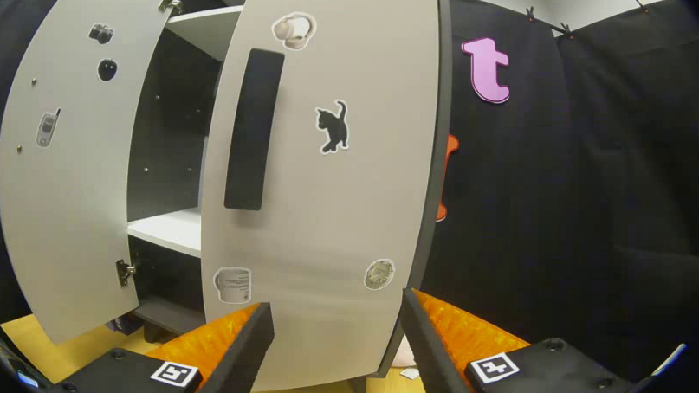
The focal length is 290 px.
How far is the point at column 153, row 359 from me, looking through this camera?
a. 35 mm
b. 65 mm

b

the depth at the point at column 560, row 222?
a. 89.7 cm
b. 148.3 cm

a

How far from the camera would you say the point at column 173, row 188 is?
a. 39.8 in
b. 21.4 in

b

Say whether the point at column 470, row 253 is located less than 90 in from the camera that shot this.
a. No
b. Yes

b

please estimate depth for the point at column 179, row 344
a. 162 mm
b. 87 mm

b

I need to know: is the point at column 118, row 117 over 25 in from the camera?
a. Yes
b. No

b

